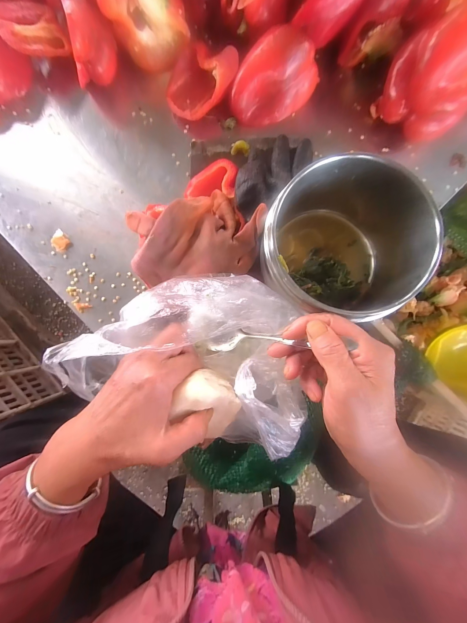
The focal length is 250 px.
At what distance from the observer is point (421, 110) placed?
306mm

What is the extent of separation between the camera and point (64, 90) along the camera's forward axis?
0.381 meters

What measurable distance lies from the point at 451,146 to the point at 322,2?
244 millimetres

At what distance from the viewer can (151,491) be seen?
2.297 feet

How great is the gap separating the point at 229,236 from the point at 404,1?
0.315 metres

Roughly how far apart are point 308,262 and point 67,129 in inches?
15.61

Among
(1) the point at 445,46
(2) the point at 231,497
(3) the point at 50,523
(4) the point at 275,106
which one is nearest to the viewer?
(3) the point at 50,523

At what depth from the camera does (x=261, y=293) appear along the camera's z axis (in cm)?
22.6

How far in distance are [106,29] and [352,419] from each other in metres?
0.533

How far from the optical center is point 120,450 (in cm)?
19.7

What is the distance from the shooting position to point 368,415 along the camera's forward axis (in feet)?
0.569

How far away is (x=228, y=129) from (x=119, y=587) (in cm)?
58.8

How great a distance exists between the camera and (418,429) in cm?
34.8

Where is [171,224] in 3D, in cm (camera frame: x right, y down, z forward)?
(-6.7, -9.5, 27.5)

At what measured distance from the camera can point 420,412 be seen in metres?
0.675

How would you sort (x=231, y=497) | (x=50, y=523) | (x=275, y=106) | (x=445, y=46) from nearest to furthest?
(x=50, y=523) → (x=445, y=46) → (x=275, y=106) → (x=231, y=497)

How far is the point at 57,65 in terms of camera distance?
38.2 cm

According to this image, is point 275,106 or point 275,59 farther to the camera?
point 275,106

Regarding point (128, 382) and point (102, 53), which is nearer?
point (128, 382)

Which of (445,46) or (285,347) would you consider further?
(445,46)

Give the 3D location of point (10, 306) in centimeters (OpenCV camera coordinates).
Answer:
(-62.9, -1.3, 71.2)

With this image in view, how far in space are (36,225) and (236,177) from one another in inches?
11.54

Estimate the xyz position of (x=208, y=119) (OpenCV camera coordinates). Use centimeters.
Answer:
(-3.7, -27.7, 36.4)
